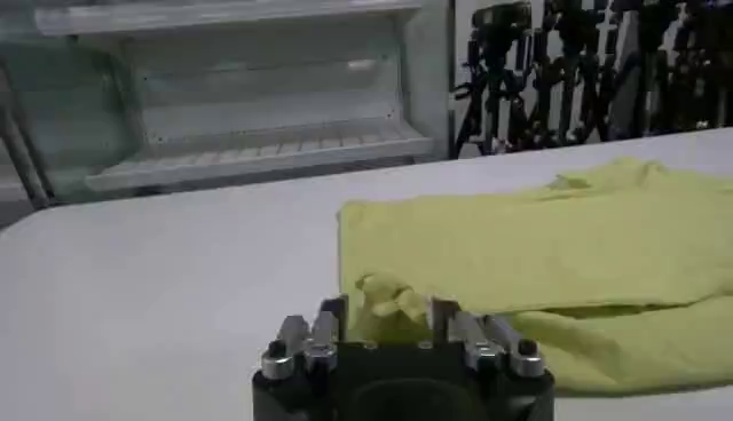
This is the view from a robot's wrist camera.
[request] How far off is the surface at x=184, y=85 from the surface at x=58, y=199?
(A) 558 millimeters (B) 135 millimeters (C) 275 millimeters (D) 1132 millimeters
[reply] A
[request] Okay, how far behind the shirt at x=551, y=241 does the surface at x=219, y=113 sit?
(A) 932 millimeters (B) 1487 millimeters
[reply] A
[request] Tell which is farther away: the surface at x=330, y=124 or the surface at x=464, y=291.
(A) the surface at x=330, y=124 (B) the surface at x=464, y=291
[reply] A
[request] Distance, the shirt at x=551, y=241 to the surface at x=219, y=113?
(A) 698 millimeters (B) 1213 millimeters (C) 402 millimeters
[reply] B
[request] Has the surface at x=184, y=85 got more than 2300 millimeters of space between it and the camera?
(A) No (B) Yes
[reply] A
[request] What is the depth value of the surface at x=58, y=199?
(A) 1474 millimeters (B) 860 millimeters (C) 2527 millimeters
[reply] B
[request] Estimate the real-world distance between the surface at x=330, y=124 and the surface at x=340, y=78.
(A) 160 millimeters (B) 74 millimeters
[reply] A
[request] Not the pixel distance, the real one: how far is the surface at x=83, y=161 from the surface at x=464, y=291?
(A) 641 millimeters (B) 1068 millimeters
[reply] B
